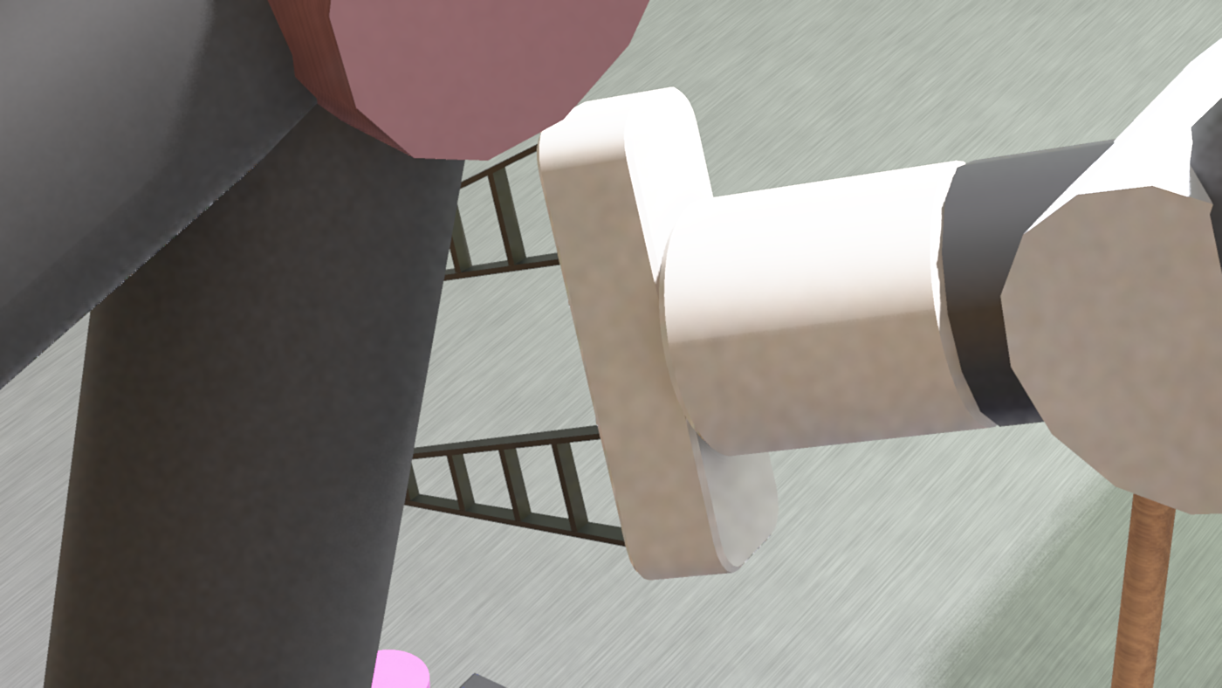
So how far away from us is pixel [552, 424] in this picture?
That's 2.32m.
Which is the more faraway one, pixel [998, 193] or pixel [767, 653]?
Pixel [767, 653] is more distant.
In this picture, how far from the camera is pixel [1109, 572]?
Somewhere near 2.15m.
